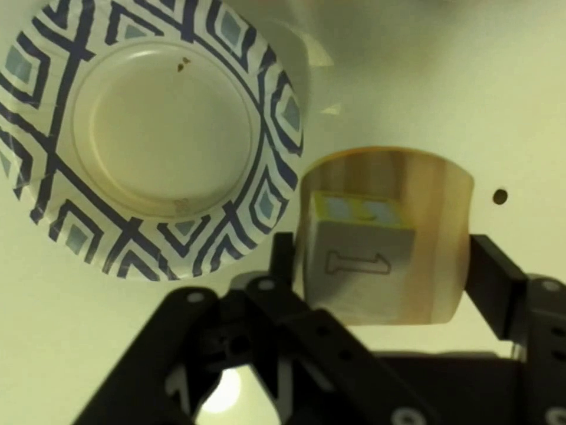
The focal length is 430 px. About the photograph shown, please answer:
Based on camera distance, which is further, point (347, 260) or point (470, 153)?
point (470, 153)

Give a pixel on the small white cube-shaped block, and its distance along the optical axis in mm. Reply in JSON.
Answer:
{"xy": [358, 266], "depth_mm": 136}

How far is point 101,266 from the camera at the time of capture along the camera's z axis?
0.234m

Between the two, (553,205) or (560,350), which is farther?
(553,205)

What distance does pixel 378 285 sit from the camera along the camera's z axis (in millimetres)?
138

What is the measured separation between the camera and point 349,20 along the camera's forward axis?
0.782ft

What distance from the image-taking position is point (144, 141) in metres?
0.251

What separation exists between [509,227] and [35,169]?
28.1 cm

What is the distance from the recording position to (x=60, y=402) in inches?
11.81

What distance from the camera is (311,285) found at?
5.43 inches

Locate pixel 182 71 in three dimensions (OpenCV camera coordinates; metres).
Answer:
(-0.055, -0.078, 0.242)

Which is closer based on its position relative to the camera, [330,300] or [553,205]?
[330,300]

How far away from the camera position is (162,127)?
25.0 cm

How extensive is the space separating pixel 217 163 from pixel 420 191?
0.455ft

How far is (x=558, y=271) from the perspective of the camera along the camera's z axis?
0.288 metres

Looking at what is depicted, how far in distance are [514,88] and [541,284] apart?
174mm

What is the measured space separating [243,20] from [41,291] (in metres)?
0.205

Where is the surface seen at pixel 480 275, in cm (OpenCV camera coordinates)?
(6.8, 2.2, 14.7)
